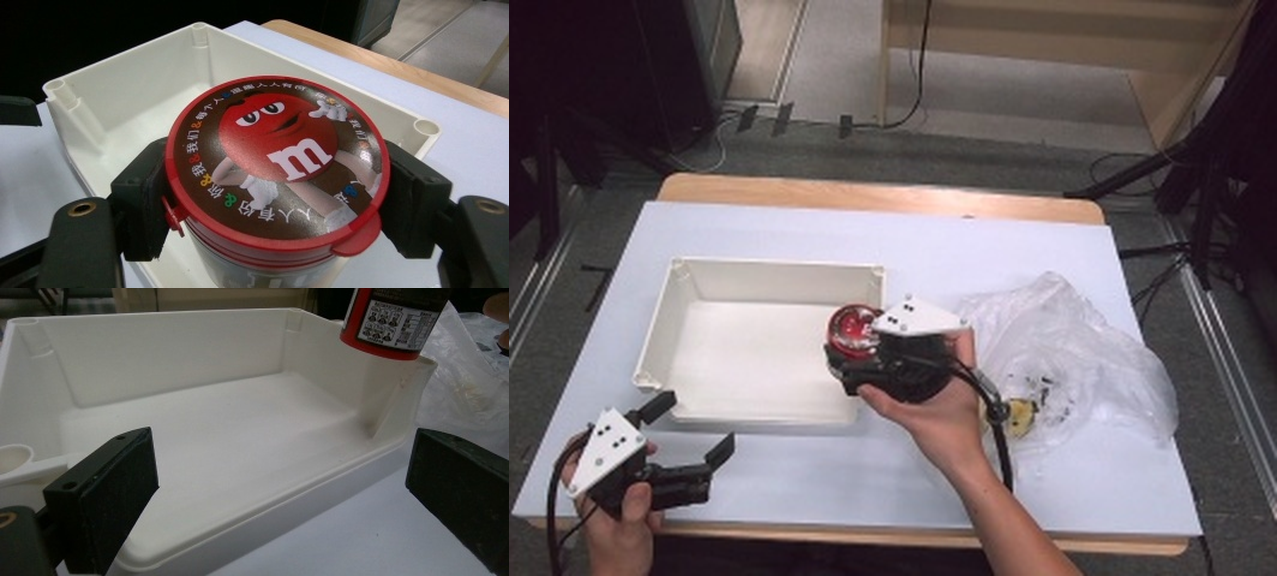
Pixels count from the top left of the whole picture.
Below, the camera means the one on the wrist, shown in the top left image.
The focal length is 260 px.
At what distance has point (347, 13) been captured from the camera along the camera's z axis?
1.32 m

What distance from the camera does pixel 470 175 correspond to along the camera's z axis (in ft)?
0.82

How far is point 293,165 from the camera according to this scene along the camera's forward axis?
0.251 ft

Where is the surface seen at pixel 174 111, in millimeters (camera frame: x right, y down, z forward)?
(-102, -42, 336)

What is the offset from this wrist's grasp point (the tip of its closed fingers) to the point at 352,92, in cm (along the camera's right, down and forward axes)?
(7.5, -5.0, 11.1)

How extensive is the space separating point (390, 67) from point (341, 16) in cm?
107.9

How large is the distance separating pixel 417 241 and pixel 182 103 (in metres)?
0.32

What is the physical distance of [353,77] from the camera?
0.38 m

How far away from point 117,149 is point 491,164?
394 mm

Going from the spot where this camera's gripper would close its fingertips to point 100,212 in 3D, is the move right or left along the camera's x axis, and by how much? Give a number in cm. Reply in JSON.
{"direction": "left", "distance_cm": 4.5}

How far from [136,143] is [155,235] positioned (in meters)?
0.25

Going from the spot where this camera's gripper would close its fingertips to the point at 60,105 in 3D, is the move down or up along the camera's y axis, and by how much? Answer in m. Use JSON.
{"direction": "up", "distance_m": 0.043}

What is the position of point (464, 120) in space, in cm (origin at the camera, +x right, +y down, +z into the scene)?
(24.8, -2.7, 30.5)

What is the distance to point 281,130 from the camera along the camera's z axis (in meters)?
0.09

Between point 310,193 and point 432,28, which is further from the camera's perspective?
point 432,28

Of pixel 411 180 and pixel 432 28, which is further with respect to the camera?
pixel 432 28

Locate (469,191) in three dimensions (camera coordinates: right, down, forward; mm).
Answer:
(200, 44, 240)

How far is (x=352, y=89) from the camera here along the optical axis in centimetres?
22.2

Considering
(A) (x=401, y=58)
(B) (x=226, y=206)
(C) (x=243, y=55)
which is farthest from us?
(A) (x=401, y=58)

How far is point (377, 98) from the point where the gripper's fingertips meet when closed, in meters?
0.14

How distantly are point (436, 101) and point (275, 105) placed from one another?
12.98 inches

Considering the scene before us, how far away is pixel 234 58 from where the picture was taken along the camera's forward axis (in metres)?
0.31

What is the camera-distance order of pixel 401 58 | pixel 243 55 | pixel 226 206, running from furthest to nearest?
1. pixel 401 58
2. pixel 243 55
3. pixel 226 206

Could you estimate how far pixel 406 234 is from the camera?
0.07 meters

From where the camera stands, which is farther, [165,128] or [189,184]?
[165,128]

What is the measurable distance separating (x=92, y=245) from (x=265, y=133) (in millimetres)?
54

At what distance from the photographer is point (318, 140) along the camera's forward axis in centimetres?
8.3
